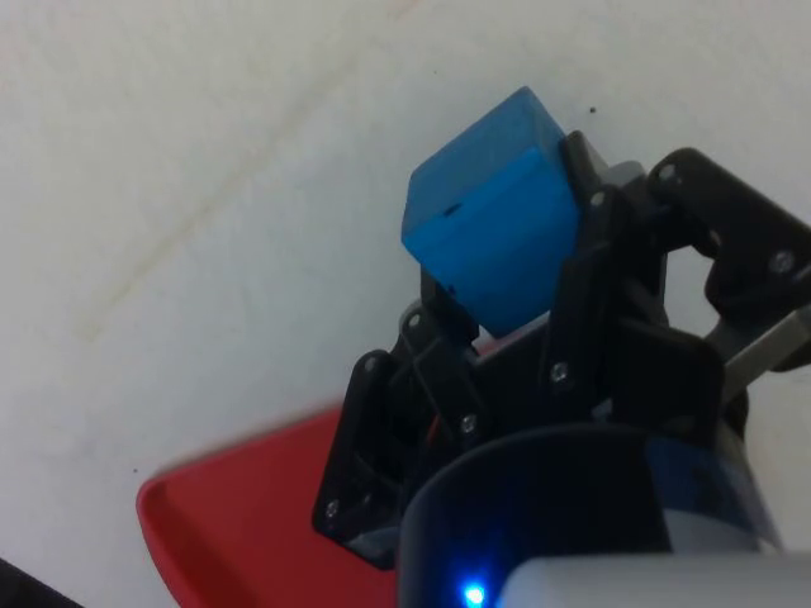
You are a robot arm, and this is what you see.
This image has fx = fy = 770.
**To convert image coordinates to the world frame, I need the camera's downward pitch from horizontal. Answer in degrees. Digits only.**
59

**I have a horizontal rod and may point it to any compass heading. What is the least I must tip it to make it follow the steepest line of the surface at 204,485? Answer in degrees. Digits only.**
1

